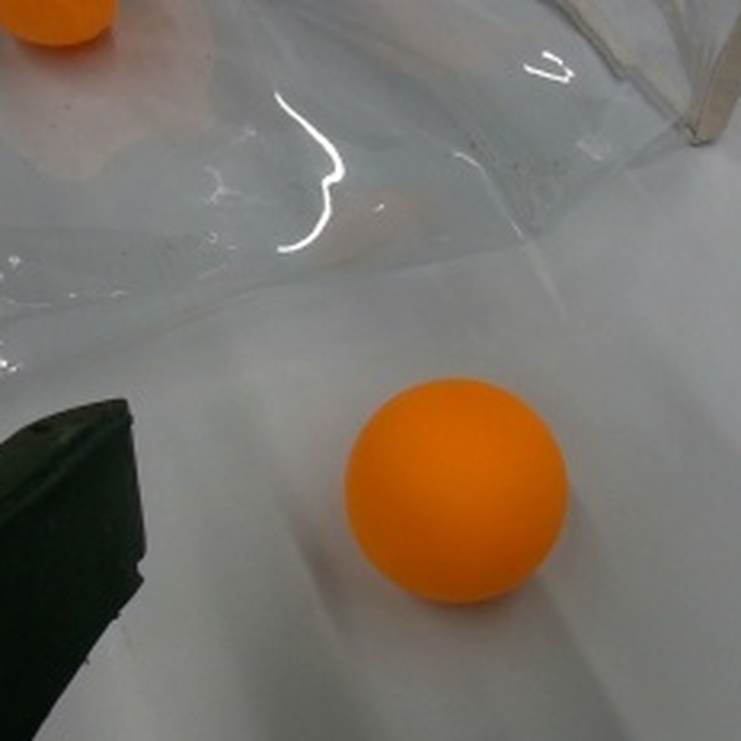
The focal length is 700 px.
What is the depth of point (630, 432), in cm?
15.6
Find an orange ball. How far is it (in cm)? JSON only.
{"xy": [458, 490], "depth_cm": 11.2}
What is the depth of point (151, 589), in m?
0.130
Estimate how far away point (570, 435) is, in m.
0.154
